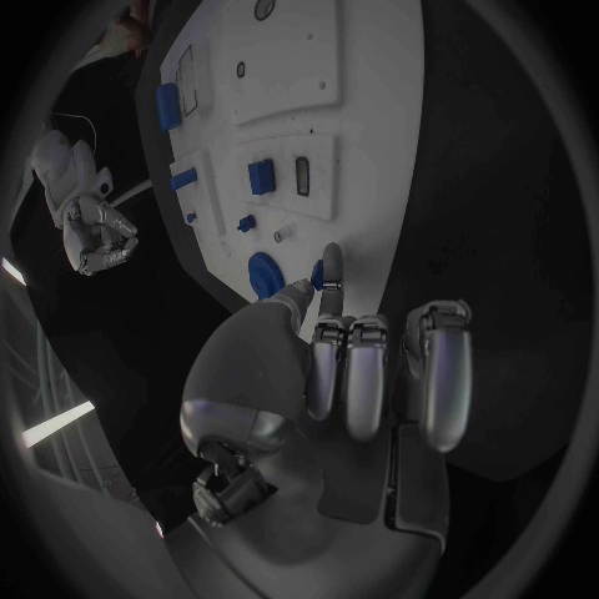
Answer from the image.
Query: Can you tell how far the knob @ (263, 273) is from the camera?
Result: 8 inches.
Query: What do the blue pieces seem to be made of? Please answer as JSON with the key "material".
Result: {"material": "plastic"}
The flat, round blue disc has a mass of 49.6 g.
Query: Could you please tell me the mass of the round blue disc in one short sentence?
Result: The round blue disc has a mass of 49.6 g.
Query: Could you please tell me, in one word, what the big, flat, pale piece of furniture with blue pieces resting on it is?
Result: Table
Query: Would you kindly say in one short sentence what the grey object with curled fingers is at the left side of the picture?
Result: It is a robotic hand.
